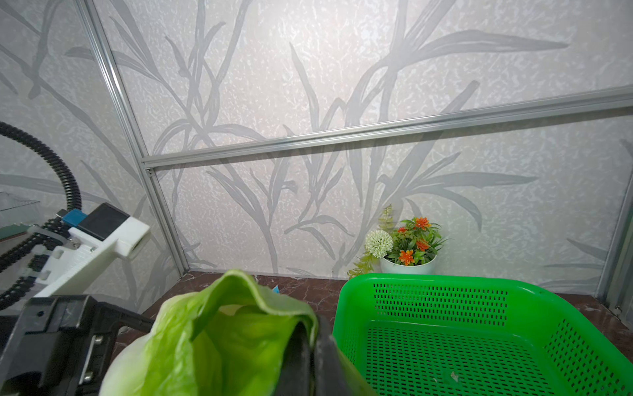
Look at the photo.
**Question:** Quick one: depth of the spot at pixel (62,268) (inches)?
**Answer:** 7.1 in

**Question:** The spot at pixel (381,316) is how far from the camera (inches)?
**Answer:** 19.7 in

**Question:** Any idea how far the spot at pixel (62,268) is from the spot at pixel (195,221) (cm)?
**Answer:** 63.9 cm

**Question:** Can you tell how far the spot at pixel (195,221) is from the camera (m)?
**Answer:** 0.786 m

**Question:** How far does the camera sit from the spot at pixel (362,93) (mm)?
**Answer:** 512 mm

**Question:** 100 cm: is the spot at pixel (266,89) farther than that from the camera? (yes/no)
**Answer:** no

